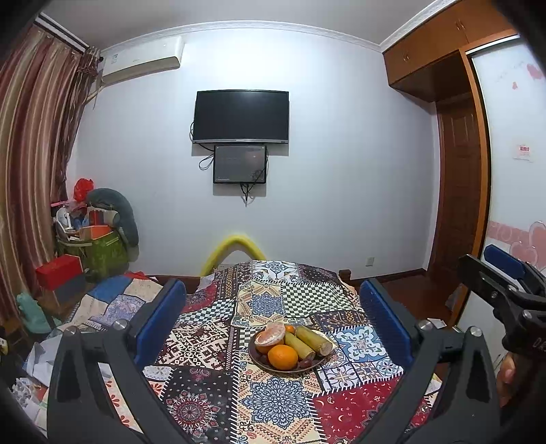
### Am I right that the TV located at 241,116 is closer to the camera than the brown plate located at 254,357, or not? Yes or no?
no

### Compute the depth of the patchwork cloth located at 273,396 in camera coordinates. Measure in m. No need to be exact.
0.3 metres

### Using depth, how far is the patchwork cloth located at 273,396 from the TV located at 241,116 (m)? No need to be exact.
1.6 metres

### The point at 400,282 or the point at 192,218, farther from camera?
the point at 400,282

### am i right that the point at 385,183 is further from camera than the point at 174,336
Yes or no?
yes

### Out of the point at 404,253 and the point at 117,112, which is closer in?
the point at 117,112

